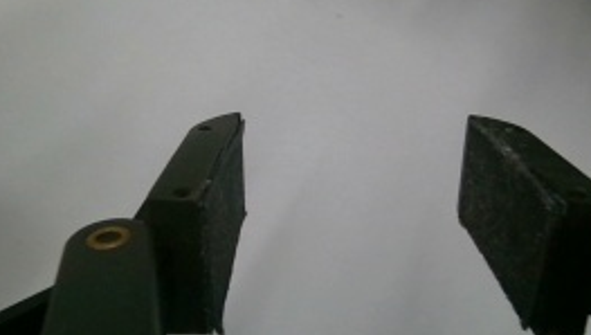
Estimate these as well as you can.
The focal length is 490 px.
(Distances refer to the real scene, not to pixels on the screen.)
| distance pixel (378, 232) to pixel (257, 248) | 4.9cm. |
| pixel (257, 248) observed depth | 17.7cm. |
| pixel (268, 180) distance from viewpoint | 18.9cm. |
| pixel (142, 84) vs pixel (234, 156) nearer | Pixel (234, 156). |
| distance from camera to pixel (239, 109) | 19.8cm. |
